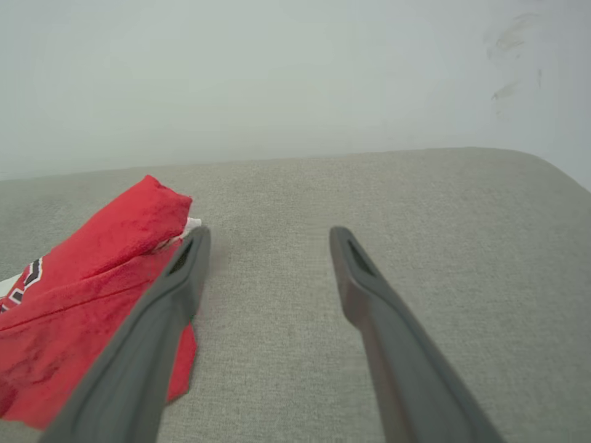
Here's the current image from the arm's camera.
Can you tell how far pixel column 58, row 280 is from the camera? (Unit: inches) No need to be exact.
7 in
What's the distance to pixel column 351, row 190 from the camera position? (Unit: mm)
369 mm
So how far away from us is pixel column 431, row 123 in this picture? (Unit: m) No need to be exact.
0.60 m
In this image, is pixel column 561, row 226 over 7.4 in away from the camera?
yes
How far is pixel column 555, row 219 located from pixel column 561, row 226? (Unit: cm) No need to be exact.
1 cm
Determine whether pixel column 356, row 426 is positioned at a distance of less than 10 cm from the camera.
no
